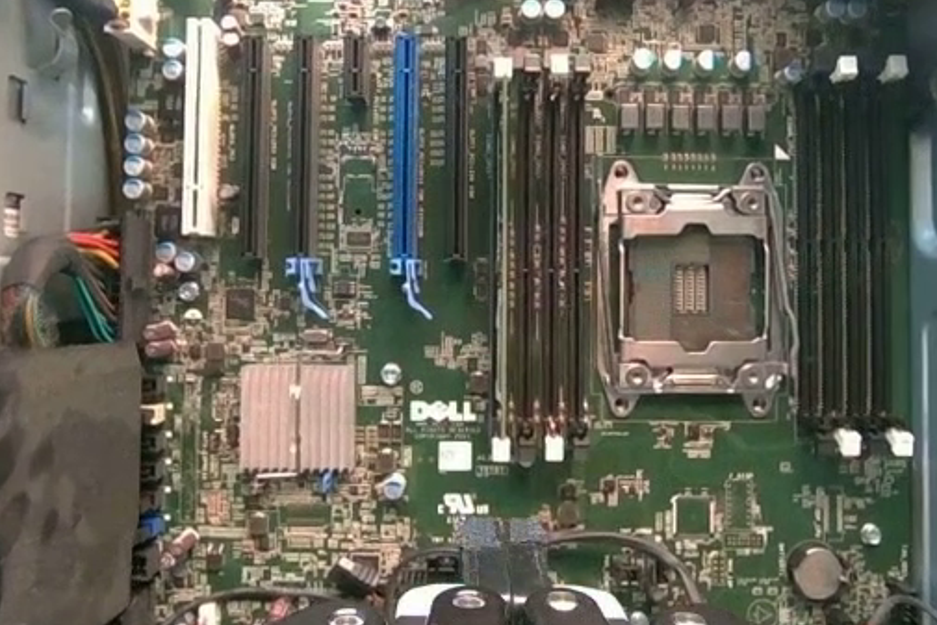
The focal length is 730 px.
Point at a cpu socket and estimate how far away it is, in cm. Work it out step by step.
Location: (693, 306)
Edges: (695, 186), (695, 394)
Size in pixels = 394 - 186 = 208 px
Real size ≈ 8.4 cm
Distance from the camera = focal length * real size / size in pixels = 730 * 8.4 / 208 = 29.5 cm
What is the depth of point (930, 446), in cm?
28.7
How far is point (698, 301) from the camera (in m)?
0.296
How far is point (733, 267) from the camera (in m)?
0.297
